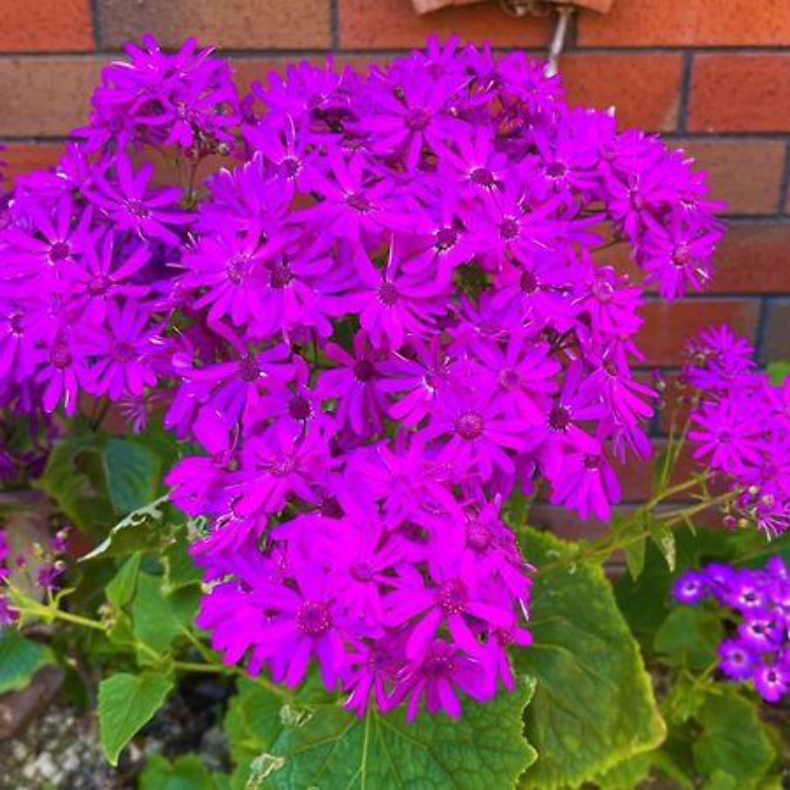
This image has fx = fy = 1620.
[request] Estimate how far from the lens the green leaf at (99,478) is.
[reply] 150.4 centimetres.
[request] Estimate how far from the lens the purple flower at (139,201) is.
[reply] 117.3 centimetres.
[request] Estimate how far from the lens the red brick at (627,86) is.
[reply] 152.1 centimetres.
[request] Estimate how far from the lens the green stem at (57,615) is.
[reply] 125.8 centimetres.
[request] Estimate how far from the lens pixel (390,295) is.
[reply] 107.7 centimetres.
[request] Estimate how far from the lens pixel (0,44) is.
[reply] 149.9 centimetres.
